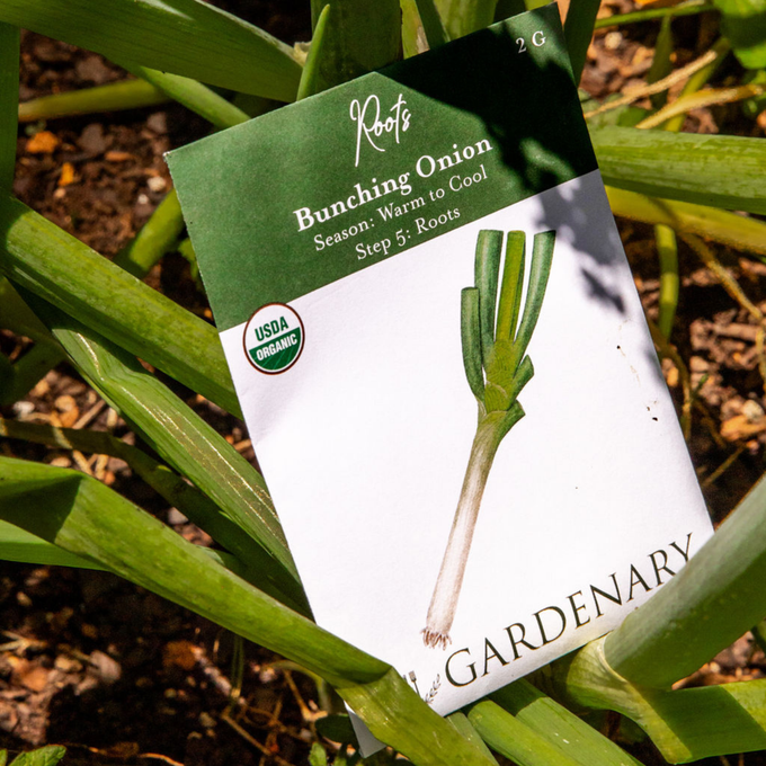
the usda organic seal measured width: 1.3 cm
